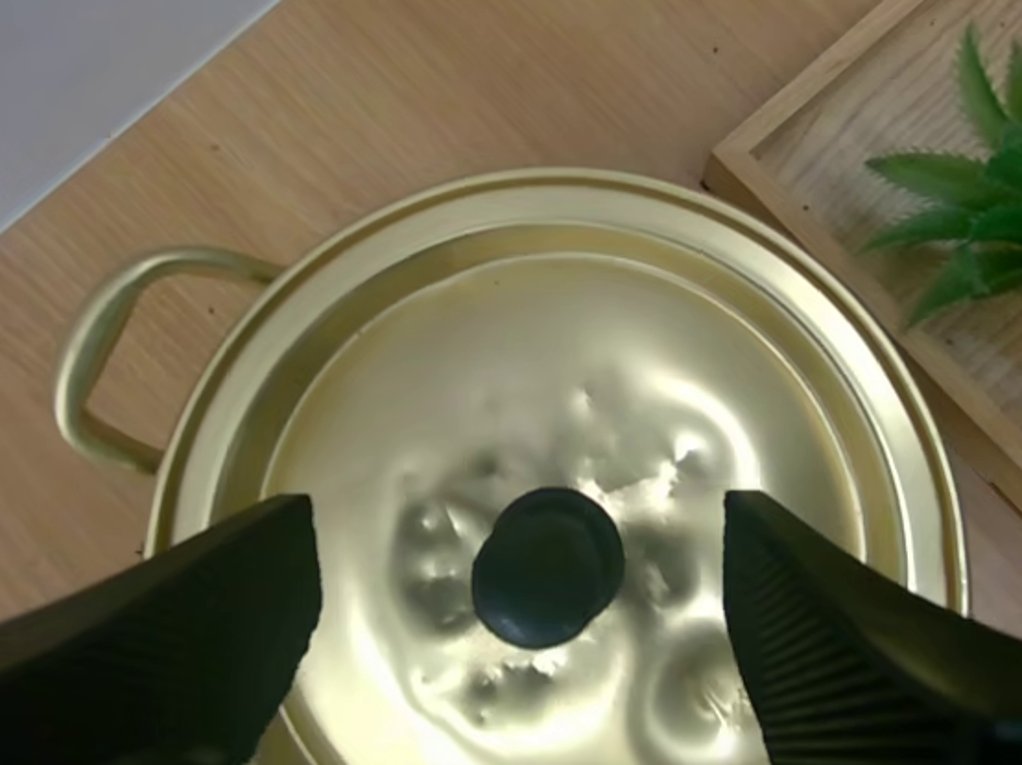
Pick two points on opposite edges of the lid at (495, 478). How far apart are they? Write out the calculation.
True size: about 16.6 cm
Opposite edges: (157, 478), (950, 478)
Apparent size = 950 - 157 = 793 px
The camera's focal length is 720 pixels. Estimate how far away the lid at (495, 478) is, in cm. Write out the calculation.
Depth = focal length * true size / apparent size = 720 * 16.6 / 793 = 15.1 cm
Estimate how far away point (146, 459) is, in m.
0.161
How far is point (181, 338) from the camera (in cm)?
23.3
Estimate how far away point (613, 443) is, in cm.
15.1
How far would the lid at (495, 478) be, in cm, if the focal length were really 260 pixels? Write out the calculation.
Depth = focal length * true size / apparent size = 260 * 16.6 / 793 = 5.4 cm
